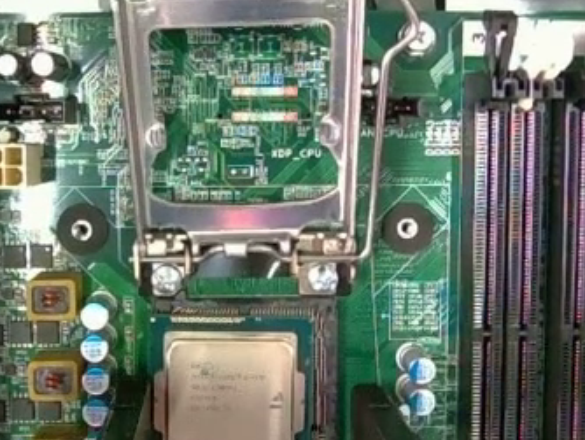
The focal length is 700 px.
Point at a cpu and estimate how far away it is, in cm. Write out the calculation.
Location: (230, 398)
Edge pixels: (165, 401), (305, 401)
Size in pixels = 305 - 165 = 140 px
Actual size ~ 3.2 cm
Depth = focal length * actual size / size in pixels = 700 * 3.2 / 140 = 16.0 cm
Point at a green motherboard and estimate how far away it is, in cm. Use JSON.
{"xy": [424, 277], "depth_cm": 16.1}
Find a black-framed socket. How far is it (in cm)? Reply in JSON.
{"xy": [321, 402], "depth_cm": 16.1}
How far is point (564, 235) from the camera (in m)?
0.156
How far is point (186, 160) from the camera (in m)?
0.159
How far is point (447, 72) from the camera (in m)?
0.158
